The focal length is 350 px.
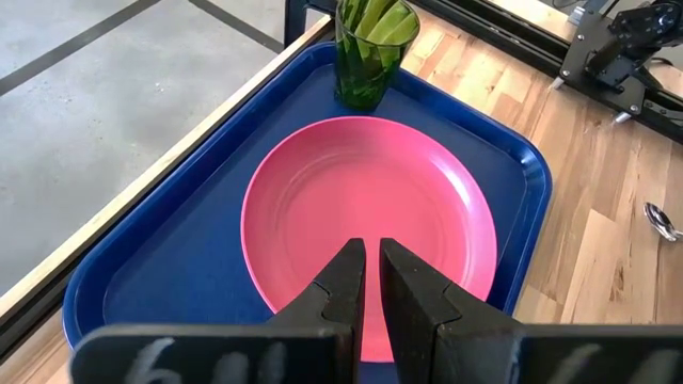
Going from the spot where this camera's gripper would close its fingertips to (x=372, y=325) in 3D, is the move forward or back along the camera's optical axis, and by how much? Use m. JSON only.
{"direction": "forward", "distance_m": 0.198}

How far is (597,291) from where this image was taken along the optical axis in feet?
1.260

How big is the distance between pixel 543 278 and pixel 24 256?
143.5cm

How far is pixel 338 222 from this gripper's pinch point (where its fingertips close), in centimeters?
25.3

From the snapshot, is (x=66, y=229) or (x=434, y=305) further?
(x=66, y=229)

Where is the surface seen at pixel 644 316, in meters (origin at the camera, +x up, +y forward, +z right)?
(-0.134, 0.379, 0.332)

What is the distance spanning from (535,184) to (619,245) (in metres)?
0.125

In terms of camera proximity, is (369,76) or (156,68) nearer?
(369,76)

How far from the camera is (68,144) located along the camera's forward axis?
1284 millimetres

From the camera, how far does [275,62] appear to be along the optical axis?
451mm

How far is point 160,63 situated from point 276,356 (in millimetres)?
1798

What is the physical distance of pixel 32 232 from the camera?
1.128m

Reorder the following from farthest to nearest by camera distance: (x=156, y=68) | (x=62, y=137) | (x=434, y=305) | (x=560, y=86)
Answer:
(x=156, y=68) > (x=62, y=137) > (x=560, y=86) > (x=434, y=305)

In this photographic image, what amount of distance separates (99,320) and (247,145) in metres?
0.217

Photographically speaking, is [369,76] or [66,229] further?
[66,229]

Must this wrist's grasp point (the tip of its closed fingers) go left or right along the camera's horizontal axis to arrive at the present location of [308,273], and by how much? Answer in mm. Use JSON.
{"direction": "left", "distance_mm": 43}

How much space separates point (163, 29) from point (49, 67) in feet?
1.618

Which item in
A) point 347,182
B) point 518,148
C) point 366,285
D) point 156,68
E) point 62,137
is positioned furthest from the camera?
point 156,68

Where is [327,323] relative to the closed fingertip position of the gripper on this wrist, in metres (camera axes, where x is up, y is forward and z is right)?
(-0.002, -0.052, -0.013)

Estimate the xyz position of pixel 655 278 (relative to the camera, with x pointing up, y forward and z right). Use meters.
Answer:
(-0.098, 0.403, 0.367)

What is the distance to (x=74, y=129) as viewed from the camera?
131.5 centimetres

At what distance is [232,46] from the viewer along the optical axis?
1.633m

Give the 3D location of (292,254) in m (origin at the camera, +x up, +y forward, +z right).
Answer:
(-0.057, 0.333, -0.049)

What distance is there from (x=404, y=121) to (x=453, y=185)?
0.378 feet

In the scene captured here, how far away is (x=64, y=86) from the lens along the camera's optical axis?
139.6 centimetres

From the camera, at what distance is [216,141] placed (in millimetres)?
368

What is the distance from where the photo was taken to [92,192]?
3.990ft
